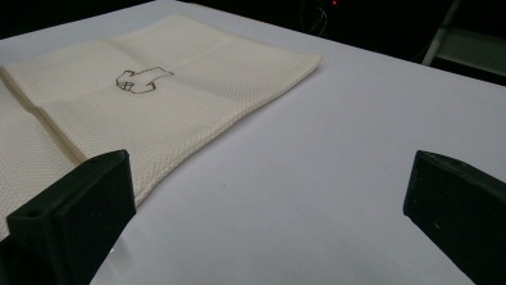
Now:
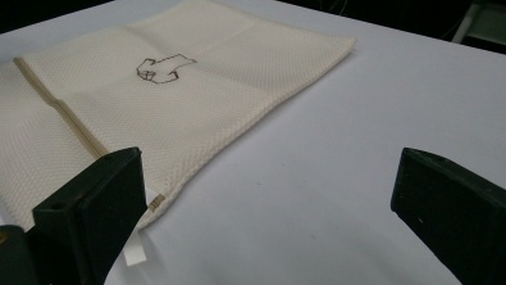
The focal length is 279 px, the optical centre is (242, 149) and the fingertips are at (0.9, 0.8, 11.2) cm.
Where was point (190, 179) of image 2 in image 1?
[160, 180]
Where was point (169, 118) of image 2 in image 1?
[144, 125]
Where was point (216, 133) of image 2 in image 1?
[187, 138]
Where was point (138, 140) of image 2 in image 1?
[114, 145]
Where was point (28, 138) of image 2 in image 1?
[6, 142]
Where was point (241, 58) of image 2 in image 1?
[216, 71]
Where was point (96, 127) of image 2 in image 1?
[73, 133]
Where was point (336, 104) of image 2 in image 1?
[301, 114]
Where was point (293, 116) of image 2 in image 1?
[261, 124]
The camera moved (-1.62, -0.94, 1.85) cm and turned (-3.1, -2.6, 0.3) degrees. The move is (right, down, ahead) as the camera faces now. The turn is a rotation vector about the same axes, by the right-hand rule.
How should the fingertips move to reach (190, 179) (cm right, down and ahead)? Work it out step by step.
Same point in image 1: (160, 180)
Lens distortion: small
Corrected for the turn = (160, 180) rotated by (3.1, 2.6, -0.3) degrees = (174, 165)
Shift in x = 174 - 190 = -16 px
Pixels from centre = 174 - 242 = -68 px
Depth = (focal length · move right - pixels from centre · move ahead) / shift = (279 · (-1.62) - (-68) · 1.85) / (-16) = (-451.98 - (-125.8)) / (-16) = -326.18 / (-16) = 20.4 cm
Right of the camera = (x - centre x) · depth / focal length = (190 - 242) · 20.4 / 279 = -3.8 cm
Down from the camera = (y - centre y) · depth / focal length = (179 - 149) · 20.4 / 279 = 2.2 cm
From the fingertips = (right, down, depth) - fingertips = (-3.8, 2.2, 20.4) - (0.9, 0.8, 11.2) = (-4.7, 1.4, 9.2) cm
Between the fingers? no
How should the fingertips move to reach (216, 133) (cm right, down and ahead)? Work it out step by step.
Same point in image 1: (187, 138)
Lens distortion: small
Corrected for the turn = (187, 138) rotated by (3.1, 2.6, -0.3) degrees = (200, 123)
Shift in x = 200 - 216 = -16 px
Pixels from centre = 200 - 242 = -42 px
Depth = (focal length · move right - pixels from centre · move ahead) / shift = (279 · (-1.62) - (-42) · 1.85) / (-16) = (-451.98 - (-77.7)) / (-16) = -374.28 / (-16) = 23.4 cm
Right of the camera = (x - centre x) · depth / focal length = (216 - 242) · 23.4 / 279 = -2.2 cm
Down from the camera = (y - centre y) · depth / focal length = (133 - 149) · 23.4 / 279 = -1.3 cm
From the fingertips = (right, down, depth) - fingertips = (-2.2, -1.3, 23.4) - (0.9, 0.8, 11.2) = (-3.1, -2.1, 12.2) cm
Between the fingers? no
